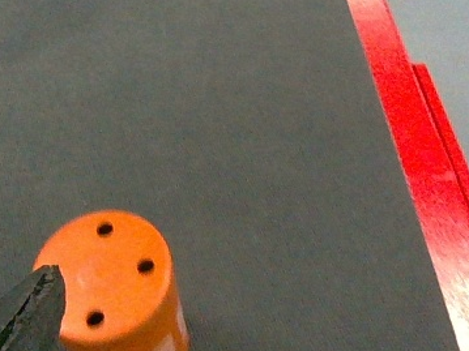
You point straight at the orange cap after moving 43 mm left and 46 mm down.
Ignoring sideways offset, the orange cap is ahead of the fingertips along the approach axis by 40 mm.
